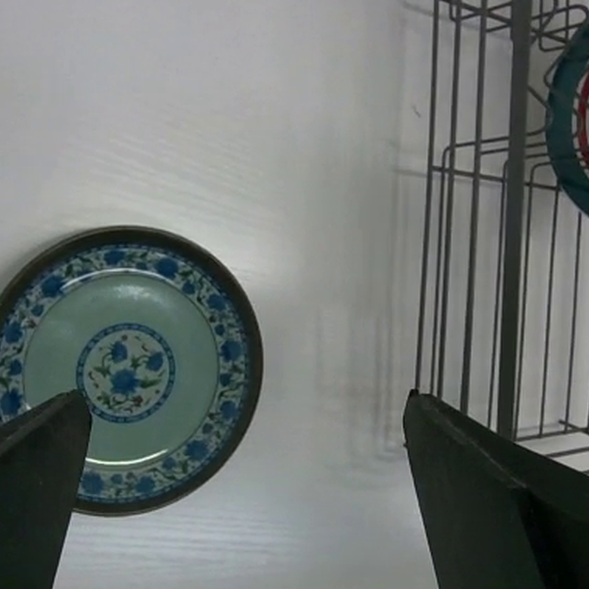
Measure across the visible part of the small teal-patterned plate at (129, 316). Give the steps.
Physical span ≈ 14.9 cm
Edge pixels: (19, 272), (229, 454)
Apparent span = √((229 − 19)² + (454 − 272)²) = 278 px
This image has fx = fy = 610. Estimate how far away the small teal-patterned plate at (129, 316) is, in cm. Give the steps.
Distance = focal length × physical span ÷ apparent span = 610 × 14.9 ÷ 278 = 32.7 cm
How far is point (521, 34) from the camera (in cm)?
31.6
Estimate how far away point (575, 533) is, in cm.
6.9
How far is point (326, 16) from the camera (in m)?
0.371
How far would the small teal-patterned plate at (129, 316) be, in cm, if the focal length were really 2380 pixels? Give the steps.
Distance = focal length × physical span ÷ apparent span = 2380 × 14.9 ÷ 278 = 127.6 cm
